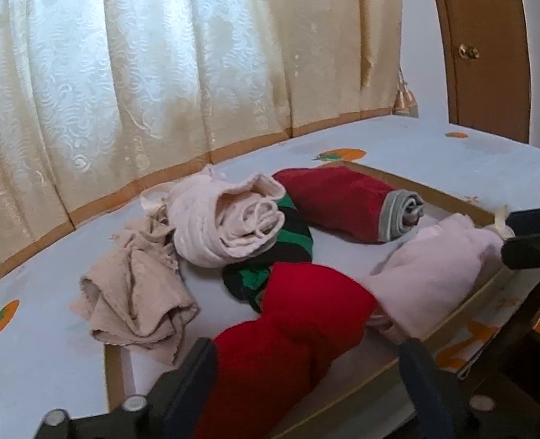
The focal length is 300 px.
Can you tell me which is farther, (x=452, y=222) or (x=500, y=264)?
(x=452, y=222)

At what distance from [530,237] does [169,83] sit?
583mm

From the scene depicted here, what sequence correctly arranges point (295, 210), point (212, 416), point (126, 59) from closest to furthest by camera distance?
point (212, 416) → point (295, 210) → point (126, 59)

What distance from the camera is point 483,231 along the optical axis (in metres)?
0.163

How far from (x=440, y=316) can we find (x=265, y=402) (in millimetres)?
102

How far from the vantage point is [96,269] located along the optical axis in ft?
0.582

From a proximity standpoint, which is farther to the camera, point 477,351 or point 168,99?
point 168,99

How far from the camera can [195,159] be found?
0.604 metres

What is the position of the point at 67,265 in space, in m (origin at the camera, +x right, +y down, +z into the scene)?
(-0.319, 0.057, 0.391)

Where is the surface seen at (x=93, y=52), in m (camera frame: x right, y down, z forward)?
(-0.325, -0.313, 0.418)

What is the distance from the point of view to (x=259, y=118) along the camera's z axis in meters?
0.620

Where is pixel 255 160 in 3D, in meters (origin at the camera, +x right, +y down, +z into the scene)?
(-0.029, -0.111, 0.565)

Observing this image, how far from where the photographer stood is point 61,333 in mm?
247

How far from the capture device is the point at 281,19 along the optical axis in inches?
21.36

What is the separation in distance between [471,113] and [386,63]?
555 mm

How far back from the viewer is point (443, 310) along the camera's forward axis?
0.455ft

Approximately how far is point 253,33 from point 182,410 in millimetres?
632

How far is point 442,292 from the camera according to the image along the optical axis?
0.468ft

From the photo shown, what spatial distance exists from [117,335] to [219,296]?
9.4 cm

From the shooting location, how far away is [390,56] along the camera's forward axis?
2.171 feet

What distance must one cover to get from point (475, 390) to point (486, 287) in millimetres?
63

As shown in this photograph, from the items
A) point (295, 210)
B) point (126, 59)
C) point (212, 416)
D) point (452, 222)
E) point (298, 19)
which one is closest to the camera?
point (212, 416)

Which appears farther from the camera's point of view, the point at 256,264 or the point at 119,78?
the point at 119,78
